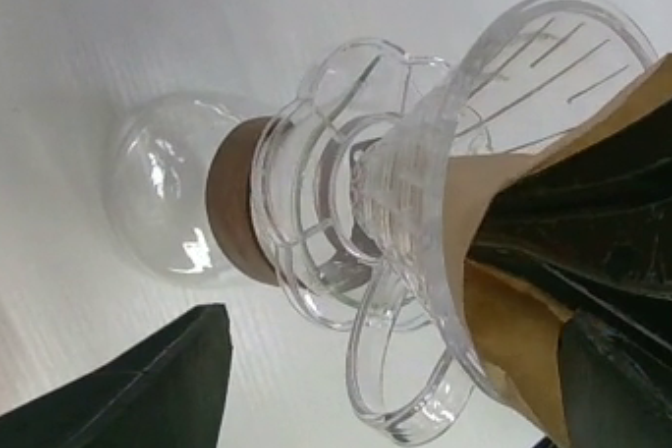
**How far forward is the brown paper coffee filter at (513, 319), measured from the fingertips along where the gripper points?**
Roughly 1.7 centimeters.

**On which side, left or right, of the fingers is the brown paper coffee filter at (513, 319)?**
Right.

